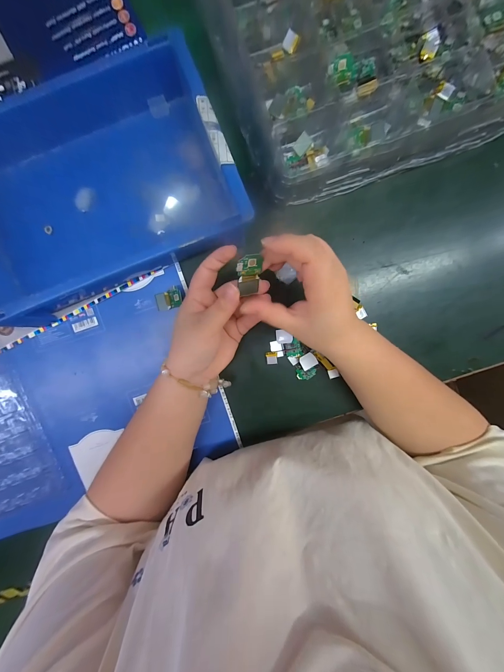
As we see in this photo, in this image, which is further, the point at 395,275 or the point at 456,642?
the point at 395,275

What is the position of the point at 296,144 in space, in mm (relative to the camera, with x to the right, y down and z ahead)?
(48, -208, 268)

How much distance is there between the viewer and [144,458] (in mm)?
262

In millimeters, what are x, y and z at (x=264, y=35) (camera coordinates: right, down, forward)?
(14, -322, 265)

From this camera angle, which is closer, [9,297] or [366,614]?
[366,614]

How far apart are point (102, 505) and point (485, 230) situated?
0.56 metres

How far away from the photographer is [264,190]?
296 mm

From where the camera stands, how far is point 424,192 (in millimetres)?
323

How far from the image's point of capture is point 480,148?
1.021ft

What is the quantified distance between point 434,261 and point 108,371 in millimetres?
450

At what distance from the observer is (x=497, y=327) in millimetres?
332

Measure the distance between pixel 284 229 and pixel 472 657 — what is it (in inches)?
14.14

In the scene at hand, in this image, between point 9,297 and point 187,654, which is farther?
point 9,297

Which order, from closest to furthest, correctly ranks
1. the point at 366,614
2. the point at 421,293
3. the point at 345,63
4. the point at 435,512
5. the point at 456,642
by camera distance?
the point at 456,642
the point at 366,614
the point at 435,512
the point at 345,63
the point at 421,293

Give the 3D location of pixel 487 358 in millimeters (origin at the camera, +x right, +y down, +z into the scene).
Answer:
(318, 30, 334)

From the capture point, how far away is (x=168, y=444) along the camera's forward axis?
0.887 feet

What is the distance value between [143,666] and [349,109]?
1.587ft

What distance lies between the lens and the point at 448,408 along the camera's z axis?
10.66 inches

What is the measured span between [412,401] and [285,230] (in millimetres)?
247

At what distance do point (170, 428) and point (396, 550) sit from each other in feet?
0.71

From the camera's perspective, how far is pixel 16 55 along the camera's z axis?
0.32 meters

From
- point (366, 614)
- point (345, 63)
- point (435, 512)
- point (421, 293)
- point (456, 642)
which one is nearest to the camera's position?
point (456, 642)

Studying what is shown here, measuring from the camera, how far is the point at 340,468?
22.1 centimetres
